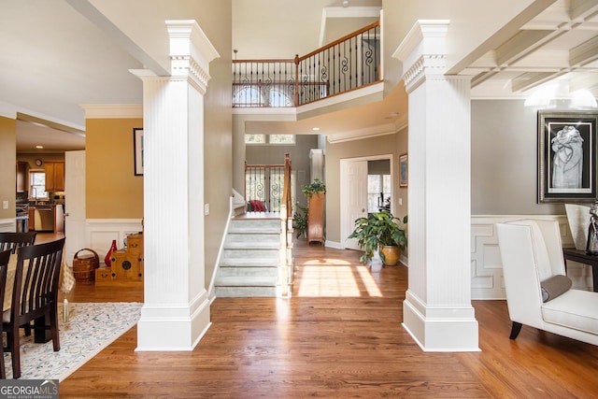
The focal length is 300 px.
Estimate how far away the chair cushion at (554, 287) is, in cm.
259.8
